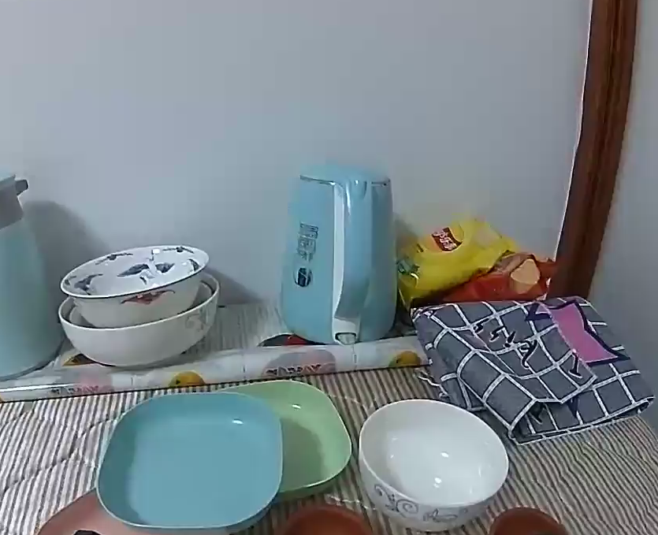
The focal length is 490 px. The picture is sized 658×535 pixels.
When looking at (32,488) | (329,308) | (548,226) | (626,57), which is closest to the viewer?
(32,488)

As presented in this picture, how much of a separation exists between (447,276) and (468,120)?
24.6cm

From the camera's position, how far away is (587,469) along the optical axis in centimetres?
41.3

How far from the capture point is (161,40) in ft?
1.81

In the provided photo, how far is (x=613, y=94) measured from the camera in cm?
65.2

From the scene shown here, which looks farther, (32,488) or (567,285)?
(567,285)

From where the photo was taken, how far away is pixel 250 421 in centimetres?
38.4

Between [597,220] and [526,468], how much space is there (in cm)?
49.8

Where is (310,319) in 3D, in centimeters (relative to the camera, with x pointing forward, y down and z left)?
(57.3, 6.2, 2.1)

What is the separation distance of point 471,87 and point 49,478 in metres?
0.72

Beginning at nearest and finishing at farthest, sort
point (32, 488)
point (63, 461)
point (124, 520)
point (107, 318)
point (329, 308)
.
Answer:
point (124, 520) < point (32, 488) < point (63, 461) < point (107, 318) < point (329, 308)

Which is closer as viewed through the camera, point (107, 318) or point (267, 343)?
point (107, 318)

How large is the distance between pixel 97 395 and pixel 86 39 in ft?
1.48

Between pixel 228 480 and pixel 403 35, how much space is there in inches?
23.29

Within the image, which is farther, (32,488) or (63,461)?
(63,461)

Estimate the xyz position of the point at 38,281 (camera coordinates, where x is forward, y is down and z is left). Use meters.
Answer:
(0.519, -0.003, 0.352)

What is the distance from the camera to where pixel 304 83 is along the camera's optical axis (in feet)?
2.02

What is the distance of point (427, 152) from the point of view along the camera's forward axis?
27.00 inches

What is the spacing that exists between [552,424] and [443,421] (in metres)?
0.16

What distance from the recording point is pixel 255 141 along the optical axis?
24.74 inches

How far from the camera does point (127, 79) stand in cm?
55.8

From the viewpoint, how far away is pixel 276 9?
22.49 inches

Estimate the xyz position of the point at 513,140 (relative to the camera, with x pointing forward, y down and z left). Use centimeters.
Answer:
(70.6, -21.2, -28.2)
